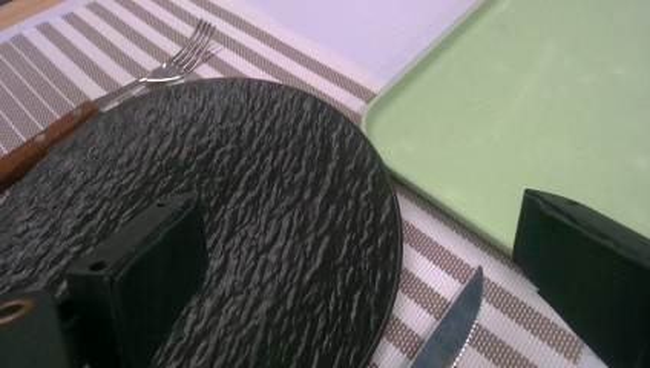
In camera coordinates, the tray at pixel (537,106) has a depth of 0.22 metres.
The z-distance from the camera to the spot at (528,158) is 0.20 metres.
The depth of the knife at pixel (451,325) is 0.15 metres.
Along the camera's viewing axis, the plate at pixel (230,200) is 0.18 metres out.
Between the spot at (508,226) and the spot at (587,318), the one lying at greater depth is the spot at (508,226).
